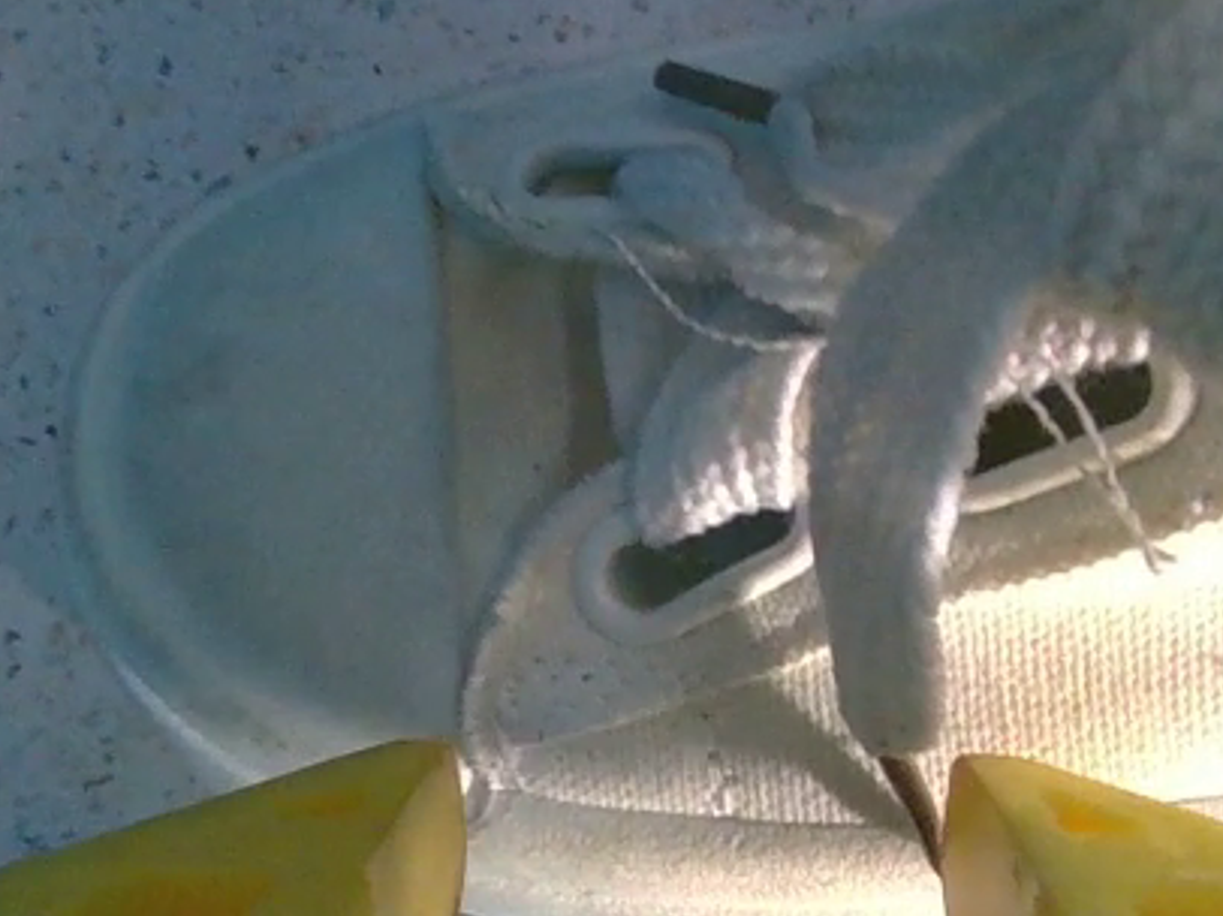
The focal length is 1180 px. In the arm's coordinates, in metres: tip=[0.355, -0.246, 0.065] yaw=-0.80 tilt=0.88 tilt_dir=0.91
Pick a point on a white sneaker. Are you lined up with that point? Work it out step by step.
White sneaker: at (453, 420)
Going straight down, the gripper lands at: (721, 833)
Gap right in the image ≈ -0.024 m
Gap up in the image ≈ 0.036 m
Image right, in the arm's axes = (cos(yaw), sin(yaw)) = (cos(-0.80), sin(-0.80)) = (0.697, -0.717)
Image up, in the arm's axes = (-sin(yaw), cos(yaw)) = (0.717, 0.697)
Move = gap right × image right + gap up × image up = -0.024 × (0.697, -0.717) + 0.036 × (0.717, 0.697) = (0.009, 0.042) m
New position = tip + move = (0.355, -0.246) + (0.009, 0.042) = (0.364, -0.204) m
Length of the move = √(0.009² + 0.042²) = 0.043 m
Lined up (within 0.02 m)? 0.043 ≥ 0.02, so no
